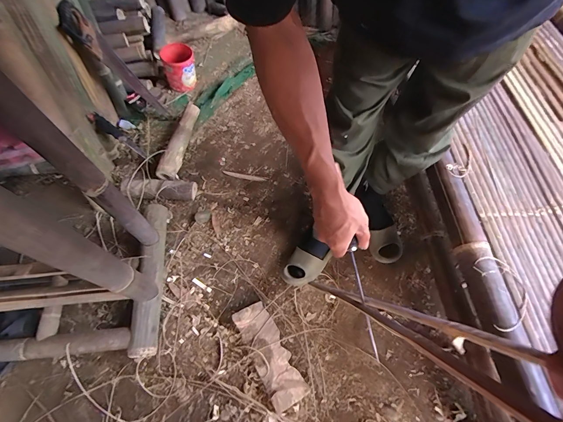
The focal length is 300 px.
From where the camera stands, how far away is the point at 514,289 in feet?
2.125

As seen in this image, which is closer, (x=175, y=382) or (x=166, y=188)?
(x=175, y=382)

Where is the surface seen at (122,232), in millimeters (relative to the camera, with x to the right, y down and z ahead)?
(-565, 75, 1068)

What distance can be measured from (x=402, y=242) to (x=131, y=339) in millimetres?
893

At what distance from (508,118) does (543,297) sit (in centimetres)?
50.7

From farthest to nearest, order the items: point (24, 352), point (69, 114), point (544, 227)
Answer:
1. point (69, 114)
2. point (24, 352)
3. point (544, 227)

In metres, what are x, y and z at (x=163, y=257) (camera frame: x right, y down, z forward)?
(-0.399, 0.157, 1.014)

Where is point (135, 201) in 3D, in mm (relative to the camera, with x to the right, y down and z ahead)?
(-536, -36, 1100)

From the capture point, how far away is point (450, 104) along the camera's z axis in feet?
1.949

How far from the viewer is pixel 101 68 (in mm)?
1179

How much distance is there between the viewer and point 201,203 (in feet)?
3.698

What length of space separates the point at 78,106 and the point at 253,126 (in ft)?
2.086

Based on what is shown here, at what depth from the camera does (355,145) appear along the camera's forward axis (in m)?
0.717

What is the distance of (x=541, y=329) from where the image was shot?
1.976ft

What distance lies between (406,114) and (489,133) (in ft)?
1.062

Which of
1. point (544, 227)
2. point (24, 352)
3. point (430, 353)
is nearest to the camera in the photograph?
point (430, 353)

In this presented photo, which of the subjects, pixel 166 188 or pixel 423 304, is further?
pixel 166 188

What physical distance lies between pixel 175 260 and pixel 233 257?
197 mm

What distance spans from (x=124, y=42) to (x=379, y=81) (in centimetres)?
119.3

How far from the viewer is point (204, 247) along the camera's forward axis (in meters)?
1.045

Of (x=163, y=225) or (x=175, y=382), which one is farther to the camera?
(x=163, y=225)

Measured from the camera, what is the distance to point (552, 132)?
2.859 feet

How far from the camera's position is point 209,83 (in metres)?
1.434
